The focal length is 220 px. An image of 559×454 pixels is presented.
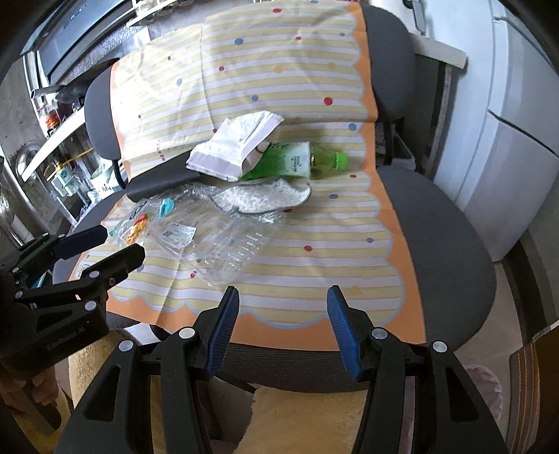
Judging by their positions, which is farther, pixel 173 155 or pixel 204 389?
pixel 204 389

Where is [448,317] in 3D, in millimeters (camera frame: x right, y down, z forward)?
(182, 86, 170)

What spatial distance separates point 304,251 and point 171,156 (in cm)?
37.3

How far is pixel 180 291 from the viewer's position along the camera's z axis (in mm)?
231

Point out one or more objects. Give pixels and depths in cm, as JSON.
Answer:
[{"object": "chair", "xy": [450, 244], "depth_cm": 22.4}, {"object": "green bottle", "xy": [297, 159], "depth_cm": 32.7}]

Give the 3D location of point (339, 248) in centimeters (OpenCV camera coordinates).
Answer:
(6.9, 1.2, 25.3)

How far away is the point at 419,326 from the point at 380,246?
0.363 feet

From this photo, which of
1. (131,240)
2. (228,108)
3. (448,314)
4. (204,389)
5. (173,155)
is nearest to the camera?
(448,314)

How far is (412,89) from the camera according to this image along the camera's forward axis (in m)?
0.28

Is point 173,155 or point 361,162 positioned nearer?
point 361,162

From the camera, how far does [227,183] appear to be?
1.208 feet

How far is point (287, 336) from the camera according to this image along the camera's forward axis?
18.9 cm

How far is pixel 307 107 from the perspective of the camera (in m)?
0.31

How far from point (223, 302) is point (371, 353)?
7.1 cm

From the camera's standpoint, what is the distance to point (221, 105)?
1.053 ft

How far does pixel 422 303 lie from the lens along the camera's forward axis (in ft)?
0.62

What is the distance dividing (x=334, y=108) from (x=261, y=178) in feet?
0.58

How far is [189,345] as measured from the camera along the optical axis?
0.228ft
